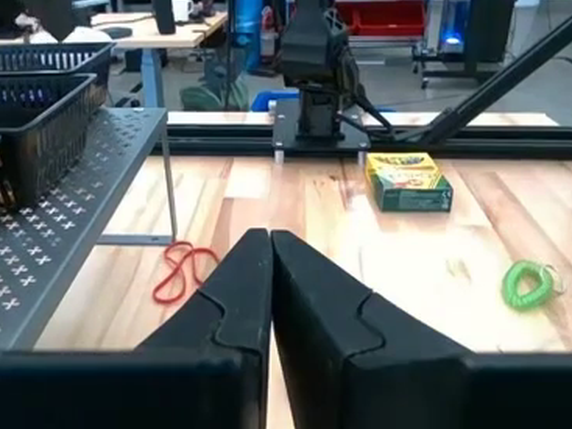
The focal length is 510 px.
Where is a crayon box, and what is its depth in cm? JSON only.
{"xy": [410, 186], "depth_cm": 53.0}
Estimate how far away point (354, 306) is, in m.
0.07
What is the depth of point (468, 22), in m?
3.47
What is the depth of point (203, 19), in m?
2.19
